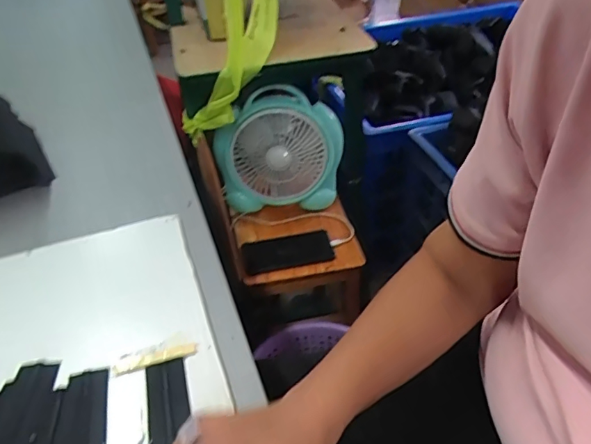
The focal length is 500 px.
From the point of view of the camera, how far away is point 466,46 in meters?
1.535

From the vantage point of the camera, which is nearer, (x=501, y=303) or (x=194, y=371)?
(x=194, y=371)

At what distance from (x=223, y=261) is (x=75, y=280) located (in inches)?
15.25

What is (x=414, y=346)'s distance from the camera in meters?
0.392

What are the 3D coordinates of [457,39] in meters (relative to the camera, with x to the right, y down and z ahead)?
(0.511, -0.577, 1.570)

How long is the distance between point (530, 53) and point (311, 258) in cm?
70.0

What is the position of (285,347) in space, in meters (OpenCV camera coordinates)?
(-0.020, 0.245, 0.970)

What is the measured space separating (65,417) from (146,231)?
20.8cm

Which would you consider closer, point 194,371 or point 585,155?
point 585,155

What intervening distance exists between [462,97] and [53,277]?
117.9 centimetres

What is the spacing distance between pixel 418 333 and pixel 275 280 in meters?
0.509

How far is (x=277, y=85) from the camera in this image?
85.2 cm

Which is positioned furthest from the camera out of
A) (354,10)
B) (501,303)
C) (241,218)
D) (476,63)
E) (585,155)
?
(354,10)

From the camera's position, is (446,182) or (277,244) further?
(446,182)

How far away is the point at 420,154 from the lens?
119.4 centimetres

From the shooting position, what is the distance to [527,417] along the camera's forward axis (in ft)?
1.223

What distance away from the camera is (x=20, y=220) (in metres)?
0.617

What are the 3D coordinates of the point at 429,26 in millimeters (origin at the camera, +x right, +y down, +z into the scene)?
(428, -623, 1587)

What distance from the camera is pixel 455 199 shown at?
1.209 feet

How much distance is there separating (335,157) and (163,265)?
19.38 inches

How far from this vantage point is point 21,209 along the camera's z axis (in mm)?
605

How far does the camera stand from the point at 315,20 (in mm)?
1172

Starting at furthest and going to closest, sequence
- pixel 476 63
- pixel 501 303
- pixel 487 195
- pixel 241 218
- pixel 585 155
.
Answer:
pixel 476 63, pixel 241 218, pixel 501 303, pixel 487 195, pixel 585 155
